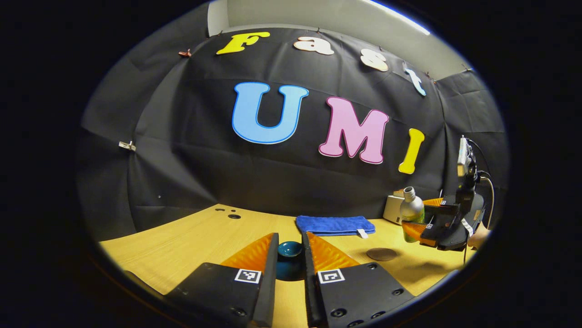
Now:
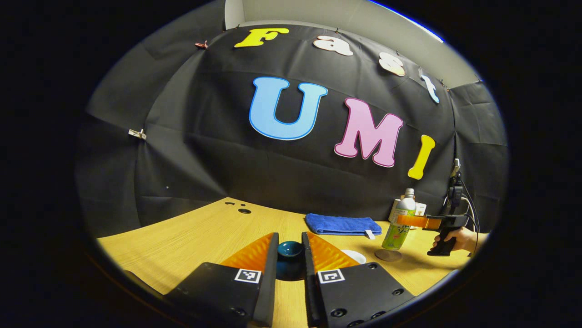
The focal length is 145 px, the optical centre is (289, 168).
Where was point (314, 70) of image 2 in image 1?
[294, 72]
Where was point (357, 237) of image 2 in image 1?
[348, 236]
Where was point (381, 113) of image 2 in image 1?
[365, 110]
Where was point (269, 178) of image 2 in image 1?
[257, 183]
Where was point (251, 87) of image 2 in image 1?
[232, 93]
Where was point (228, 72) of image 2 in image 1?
[210, 80]
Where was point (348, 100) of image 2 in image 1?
[330, 99]
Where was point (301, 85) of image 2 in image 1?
[281, 88]
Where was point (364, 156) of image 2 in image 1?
[351, 155]
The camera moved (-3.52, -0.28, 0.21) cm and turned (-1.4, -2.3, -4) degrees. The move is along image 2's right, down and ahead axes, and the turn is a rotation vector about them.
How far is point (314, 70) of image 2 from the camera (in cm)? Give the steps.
In image 1: (294, 72)
Lens distortion: too large to triangulate
Depth ≈ 55.5 cm
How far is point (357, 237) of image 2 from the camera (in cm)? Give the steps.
In image 1: (348, 236)
Lens distortion: too large to triangulate
Depth ≈ 43.5 cm
